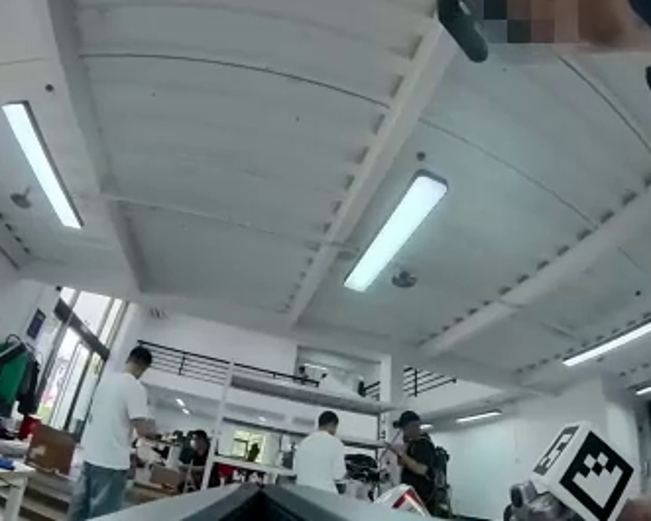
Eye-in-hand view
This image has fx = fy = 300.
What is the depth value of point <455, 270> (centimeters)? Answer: 282.6 cm
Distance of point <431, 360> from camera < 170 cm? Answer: Nope
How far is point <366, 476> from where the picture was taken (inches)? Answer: 95.3 in
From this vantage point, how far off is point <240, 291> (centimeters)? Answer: 340.4 cm
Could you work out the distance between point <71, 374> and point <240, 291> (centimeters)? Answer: 361.2 cm
